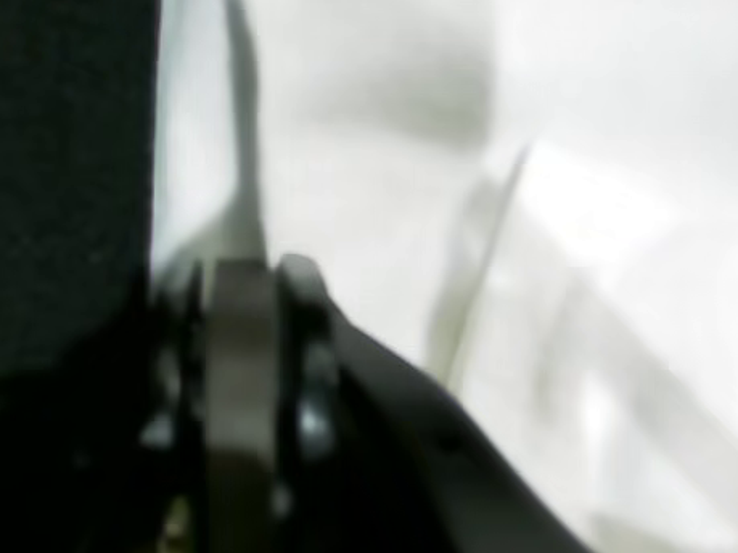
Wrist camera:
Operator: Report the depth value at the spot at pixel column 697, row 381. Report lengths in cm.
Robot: It's 15.5 centimeters away.
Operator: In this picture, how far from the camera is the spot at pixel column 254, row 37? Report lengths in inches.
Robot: That's 5.6 inches.
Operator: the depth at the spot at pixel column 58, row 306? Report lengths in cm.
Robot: I'd say 12.7 centimeters.
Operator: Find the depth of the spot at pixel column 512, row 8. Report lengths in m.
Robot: 0.149 meters from the camera.
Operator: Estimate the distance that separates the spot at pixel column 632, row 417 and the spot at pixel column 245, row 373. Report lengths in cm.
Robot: Best guess: 8.3 centimeters.
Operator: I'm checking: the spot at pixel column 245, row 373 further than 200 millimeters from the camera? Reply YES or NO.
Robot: NO.
